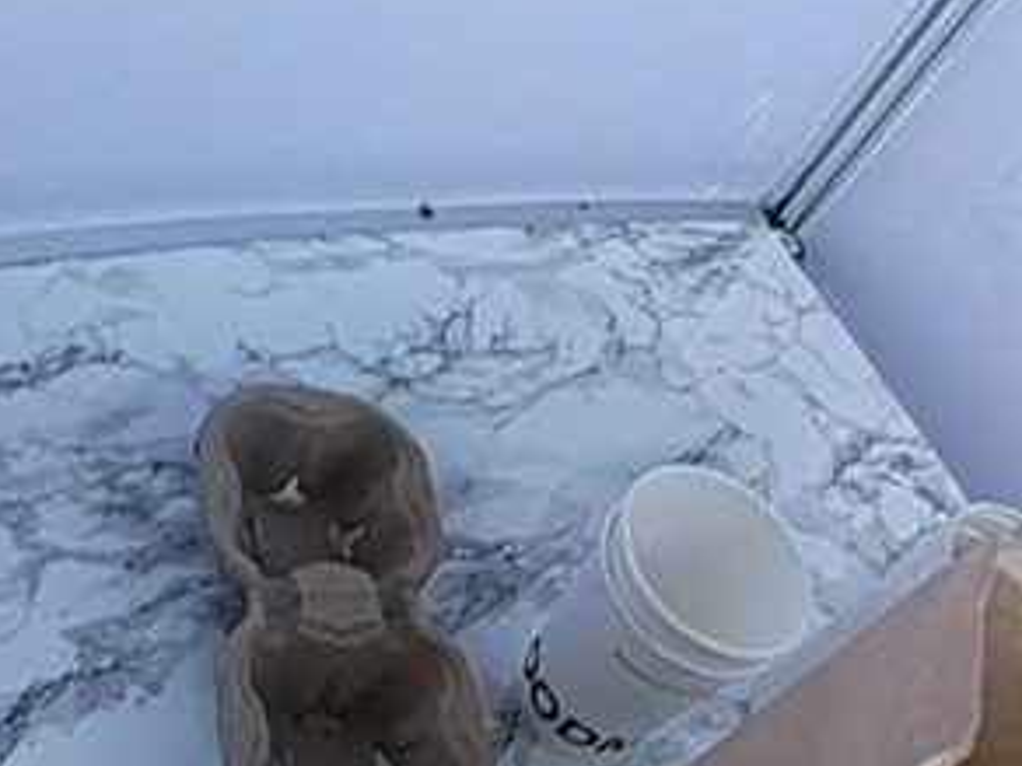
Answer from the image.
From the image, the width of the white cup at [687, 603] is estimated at 2.9 in.
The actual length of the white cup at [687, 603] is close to 5.1 in.
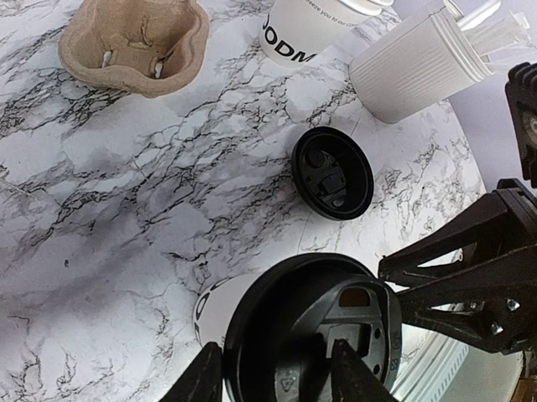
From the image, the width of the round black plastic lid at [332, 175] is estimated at 3.5 in.
